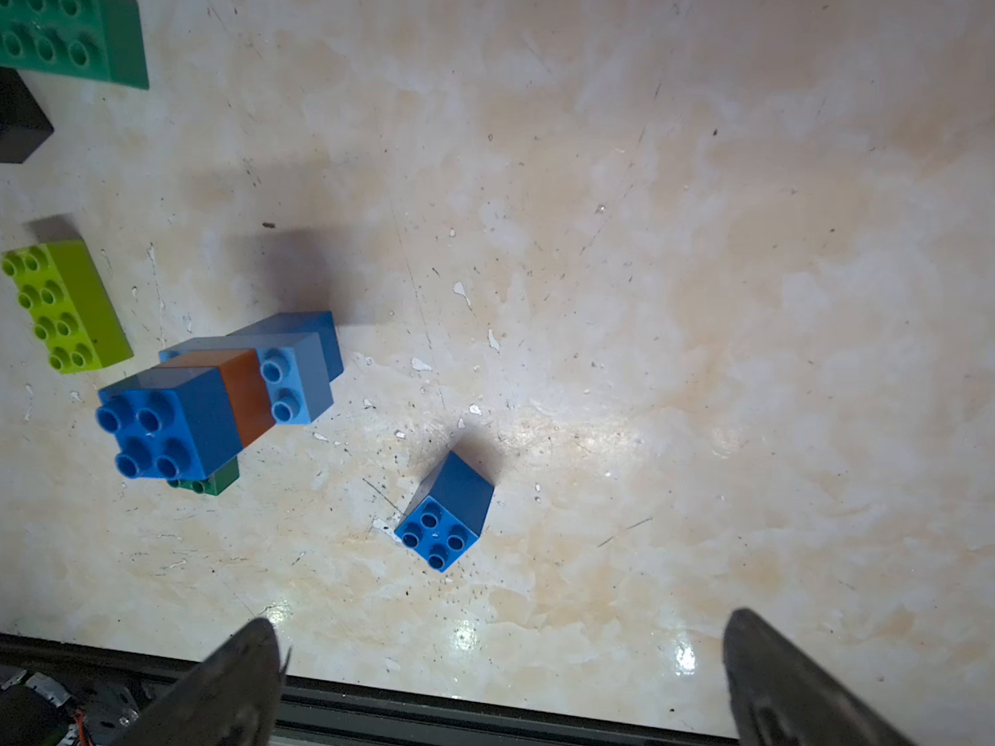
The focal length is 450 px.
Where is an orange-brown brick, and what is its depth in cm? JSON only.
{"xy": [235, 362], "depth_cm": 16.8}
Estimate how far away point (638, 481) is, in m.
0.232
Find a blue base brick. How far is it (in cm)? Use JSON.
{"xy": [440, 529], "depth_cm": 21.6}
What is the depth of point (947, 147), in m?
0.162
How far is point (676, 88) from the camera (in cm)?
17.1
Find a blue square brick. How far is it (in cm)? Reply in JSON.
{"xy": [293, 368], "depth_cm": 17.8}
